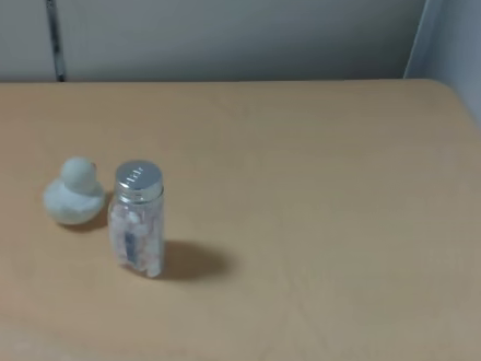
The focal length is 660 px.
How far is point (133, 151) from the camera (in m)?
0.584
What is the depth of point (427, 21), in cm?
72.2
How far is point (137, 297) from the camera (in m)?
0.476
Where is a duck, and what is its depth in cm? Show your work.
Position in the image: (74, 197)
Edge pixels: (57, 222), (96, 167)
Apparent size = sqrt((96 - 57)**2 + (222 - 167)**2) = 67 px
Physical size ~ 5.1 cm
Distance = focal length * physical size / apparent size = 660 * 5.1 / 67 = 50.2 cm
